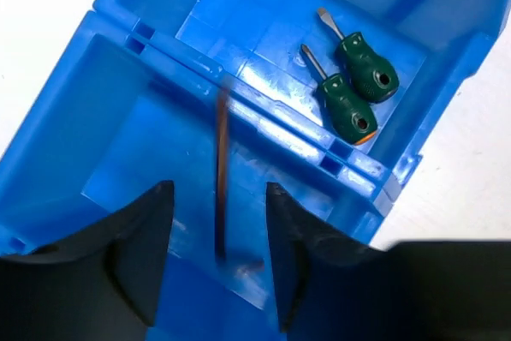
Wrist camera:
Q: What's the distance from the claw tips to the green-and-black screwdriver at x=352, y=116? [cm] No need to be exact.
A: Estimated at 16 cm.
